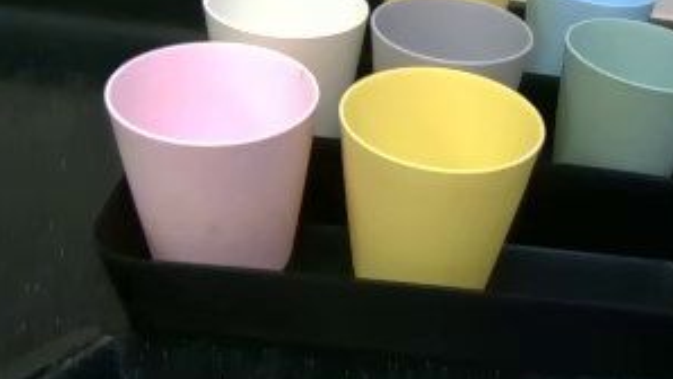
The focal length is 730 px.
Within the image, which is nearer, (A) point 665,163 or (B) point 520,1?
(A) point 665,163

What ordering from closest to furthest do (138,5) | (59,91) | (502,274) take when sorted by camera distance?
(502,274)
(59,91)
(138,5)

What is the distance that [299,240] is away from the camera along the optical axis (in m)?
0.343

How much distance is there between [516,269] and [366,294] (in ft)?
0.308

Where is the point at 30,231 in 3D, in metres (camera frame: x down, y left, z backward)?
(0.018, 0.134, -0.346)

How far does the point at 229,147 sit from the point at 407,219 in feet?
0.214

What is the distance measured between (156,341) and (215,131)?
0.285ft

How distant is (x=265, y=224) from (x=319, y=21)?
0.135 meters

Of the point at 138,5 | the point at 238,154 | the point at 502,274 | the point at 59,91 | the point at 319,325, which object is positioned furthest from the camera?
the point at 138,5

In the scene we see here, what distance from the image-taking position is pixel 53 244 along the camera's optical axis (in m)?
0.339

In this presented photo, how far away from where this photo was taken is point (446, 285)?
0.909 ft

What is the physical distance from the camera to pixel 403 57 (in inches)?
12.55

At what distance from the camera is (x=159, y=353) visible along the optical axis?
28.9 cm

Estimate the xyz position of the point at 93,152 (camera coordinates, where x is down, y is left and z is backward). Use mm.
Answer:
(-20, 124, -399)

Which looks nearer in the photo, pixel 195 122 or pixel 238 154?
pixel 238 154

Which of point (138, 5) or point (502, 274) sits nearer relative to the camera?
point (502, 274)

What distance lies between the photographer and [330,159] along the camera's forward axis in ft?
1.104

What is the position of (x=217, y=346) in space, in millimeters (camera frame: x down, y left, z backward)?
(61, 45, -294)

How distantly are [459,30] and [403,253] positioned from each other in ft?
0.477

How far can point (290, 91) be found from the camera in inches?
11.71

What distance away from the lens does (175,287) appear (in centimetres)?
27.6

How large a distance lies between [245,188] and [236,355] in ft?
0.231

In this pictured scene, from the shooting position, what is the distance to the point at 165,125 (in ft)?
0.980
